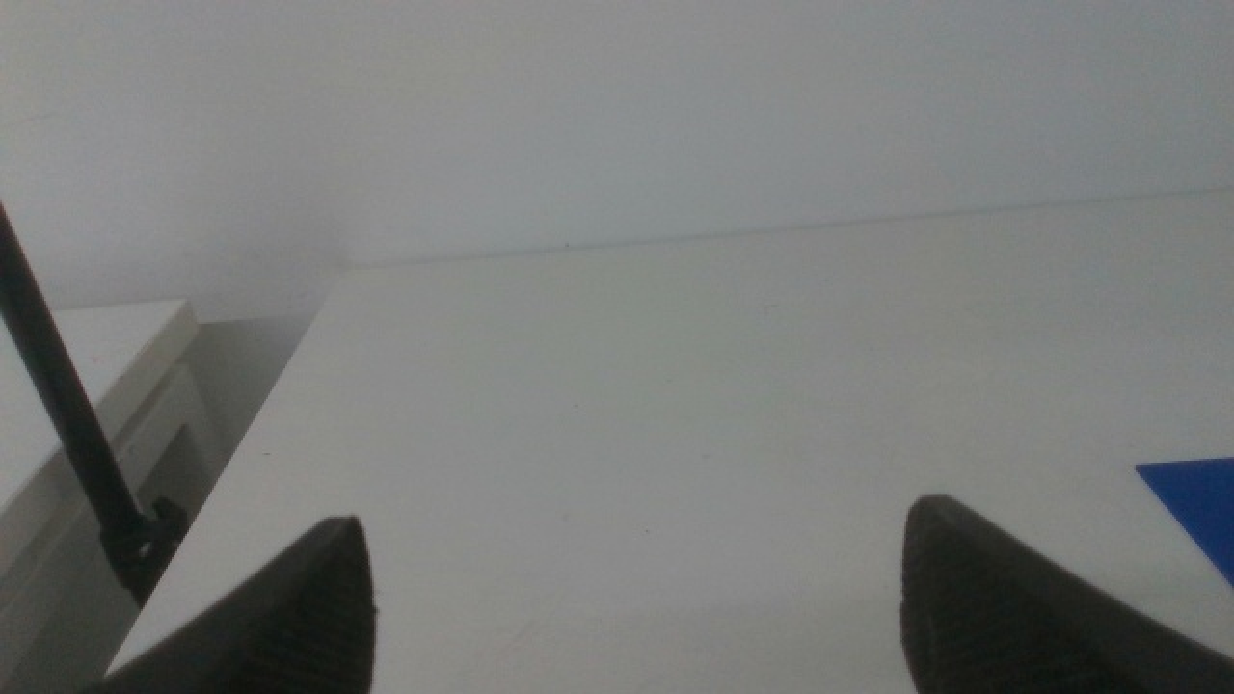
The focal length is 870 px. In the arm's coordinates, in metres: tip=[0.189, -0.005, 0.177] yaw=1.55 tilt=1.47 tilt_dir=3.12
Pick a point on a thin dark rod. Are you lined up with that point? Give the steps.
Thin dark rod: pixel (80, 434)
Spot straight below the gripper: below the picture
Error right in the picture ≈ -0.276 m
Error up in the picture ≈ 0.271 m
Picture right, in the arm's axes = (cos(yaw), sin(yaw)) = (cos(1.55), sin(1.55)) = (0.021, 1.000)
Picture up, in the arm's axes = (-sin(yaw), cos(yaw)) = (-1.000, 0.021)
Move = error right * picture right + error up * picture up = -0.276 * (0.021, 1.000) + 0.271 * (-1.000, 0.021) = (-0.277, -0.270) m
Target = tip + move = (0.189, -0.005) + (-0.277, -0.270) = (-0.088, -0.275) m
Distance to move = sqrt((-0.277)^2 + (-0.270)^2) = 0.387 m
Lined up (within 0.02 m)? 0.387 >= 0.02, so no
